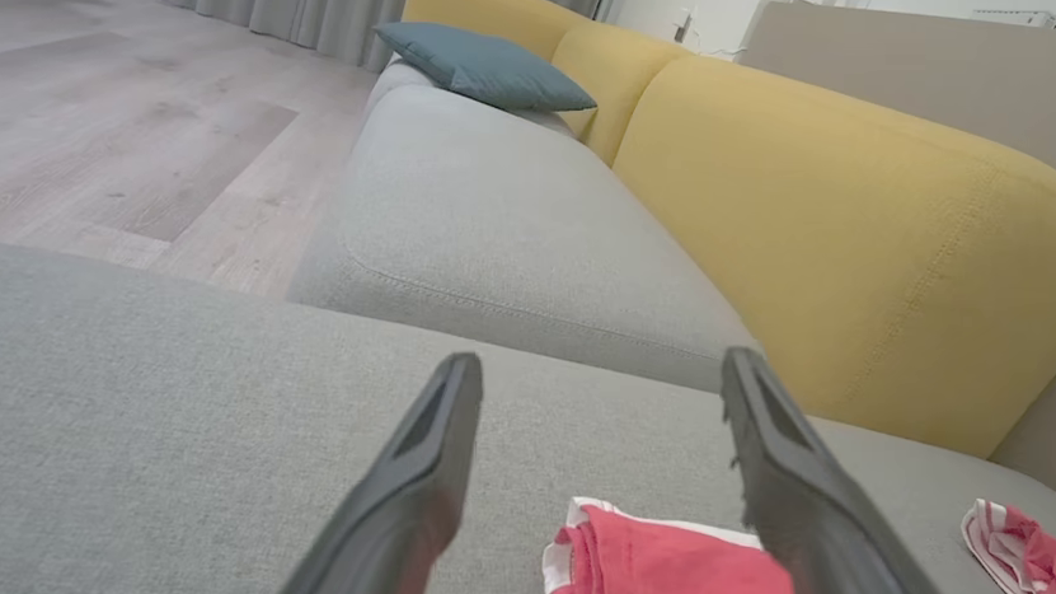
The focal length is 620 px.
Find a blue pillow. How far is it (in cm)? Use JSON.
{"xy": [475, 64], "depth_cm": 160.2}
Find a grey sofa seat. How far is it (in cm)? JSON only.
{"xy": [487, 239], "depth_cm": 69.2}
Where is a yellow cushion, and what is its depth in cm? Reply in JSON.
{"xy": [905, 252], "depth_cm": 70.6}
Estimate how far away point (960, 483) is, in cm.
56.3
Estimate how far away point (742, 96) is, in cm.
116.5
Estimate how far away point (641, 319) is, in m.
0.706
